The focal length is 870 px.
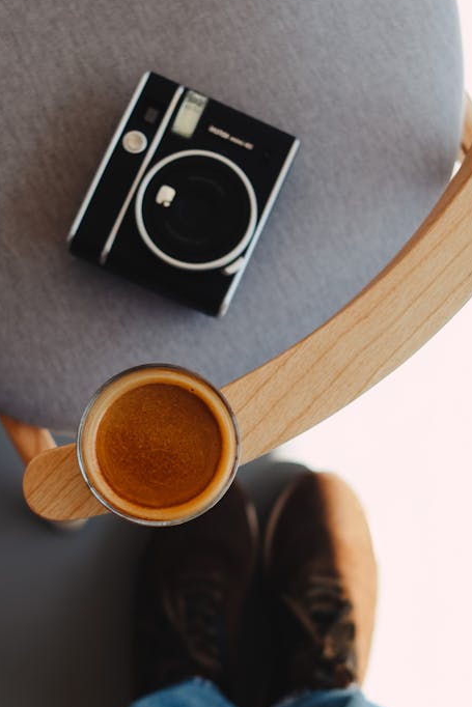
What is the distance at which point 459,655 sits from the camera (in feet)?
3.57

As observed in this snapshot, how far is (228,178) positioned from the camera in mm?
670

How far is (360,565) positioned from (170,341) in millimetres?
509

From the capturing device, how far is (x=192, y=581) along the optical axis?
3.34 feet

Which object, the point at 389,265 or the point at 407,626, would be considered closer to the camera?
the point at 389,265

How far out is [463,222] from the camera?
1.81 feet

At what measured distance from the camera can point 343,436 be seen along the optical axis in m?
1.12

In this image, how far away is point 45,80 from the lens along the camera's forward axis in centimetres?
69

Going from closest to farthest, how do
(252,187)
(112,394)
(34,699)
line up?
(112,394)
(252,187)
(34,699)

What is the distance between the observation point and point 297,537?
3.47ft

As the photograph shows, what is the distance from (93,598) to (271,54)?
2.15ft

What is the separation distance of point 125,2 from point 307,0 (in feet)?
0.47

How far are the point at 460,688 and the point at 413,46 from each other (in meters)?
0.77

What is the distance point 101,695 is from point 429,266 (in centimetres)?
71

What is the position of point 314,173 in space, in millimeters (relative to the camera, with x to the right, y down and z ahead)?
(63, -142, 707)

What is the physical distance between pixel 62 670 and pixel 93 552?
143 mm

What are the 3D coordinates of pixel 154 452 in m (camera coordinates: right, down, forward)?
(-0.05, 0.06, 0.52)

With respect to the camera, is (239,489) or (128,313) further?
(239,489)

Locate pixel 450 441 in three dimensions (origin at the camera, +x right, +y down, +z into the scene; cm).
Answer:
(28, 11, 114)

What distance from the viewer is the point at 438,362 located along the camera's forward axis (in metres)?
1.15

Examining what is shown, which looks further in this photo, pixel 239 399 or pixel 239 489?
pixel 239 489

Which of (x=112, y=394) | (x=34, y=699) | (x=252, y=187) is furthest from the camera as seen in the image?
(x=34, y=699)

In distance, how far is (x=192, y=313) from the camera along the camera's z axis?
686 mm
